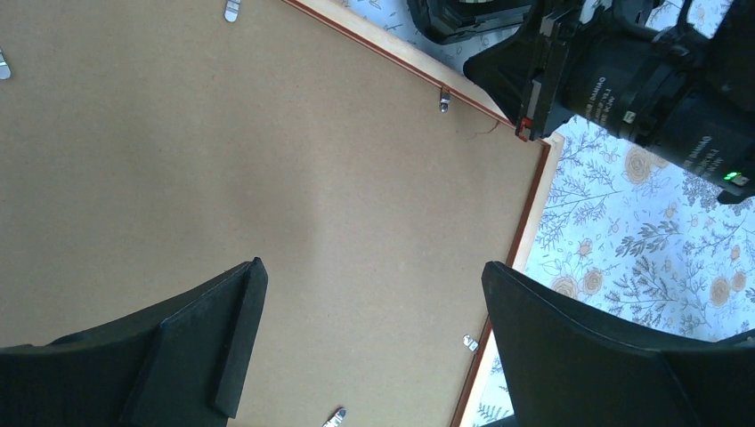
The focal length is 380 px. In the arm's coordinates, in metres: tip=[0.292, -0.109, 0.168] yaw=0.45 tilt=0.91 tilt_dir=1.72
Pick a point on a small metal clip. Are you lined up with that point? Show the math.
Small metal clip: at (229, 18)
Spot straight below the gripper: (303, 238)
Gap right in the image ≈ -0.054 m
Gap up in the image ≈ 0.156 m
Image right, in the arm's axes = (cos(yaw), sin(yaw)) = (cos(0.45), sin(0.45)) = (0.900, 0.435)
Image up, in the arm's axes = (-sin(yaw), cos(yaw)) = (-0.435, 0.900)
Move = gap right × image right + gap up × image up = -0.054 × (0.900, 0.435) + 0.156 × (-0.435, 0.900) = (-0.116, 0.117) m
Goal = tip + move = (0.292, -0.109) + (-0.116, 0.117) = (0.176, 0.008) m
Length of the move = √((-0.116)² + 0.117²) = 0.165 m
Lined up (within 0.02 m)? 0.165 ≥ 0.02, so no
